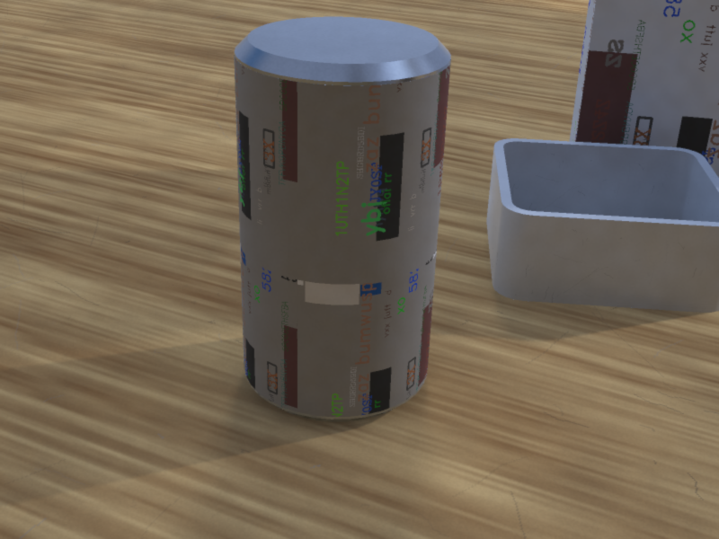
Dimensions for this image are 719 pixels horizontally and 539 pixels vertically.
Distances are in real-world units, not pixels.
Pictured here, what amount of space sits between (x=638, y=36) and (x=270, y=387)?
10.08 inches

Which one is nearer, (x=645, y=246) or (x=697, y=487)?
(x=697, y=487)

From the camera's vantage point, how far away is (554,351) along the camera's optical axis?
0.361 meters

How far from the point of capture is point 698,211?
433 mm

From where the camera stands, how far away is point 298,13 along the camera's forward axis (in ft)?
2.840

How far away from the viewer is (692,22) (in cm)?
43.9

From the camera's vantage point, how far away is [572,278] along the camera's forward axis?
38.9 centimetres

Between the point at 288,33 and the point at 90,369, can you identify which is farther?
the point at 90,369

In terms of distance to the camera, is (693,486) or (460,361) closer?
(693,486)

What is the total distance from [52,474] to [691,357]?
234mm

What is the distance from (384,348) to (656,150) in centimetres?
21.6

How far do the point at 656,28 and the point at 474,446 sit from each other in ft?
0.790

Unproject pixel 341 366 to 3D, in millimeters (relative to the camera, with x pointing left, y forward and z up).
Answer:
(6, 303, -31)

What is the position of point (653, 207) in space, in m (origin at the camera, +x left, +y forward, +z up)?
(-0.145, 0.465, 0.031)

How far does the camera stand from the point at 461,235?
17.75 inches

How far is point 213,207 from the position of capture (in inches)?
18.54

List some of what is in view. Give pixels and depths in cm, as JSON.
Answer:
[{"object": "tray", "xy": [604, 243], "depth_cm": 38.1}]

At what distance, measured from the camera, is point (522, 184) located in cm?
46.5
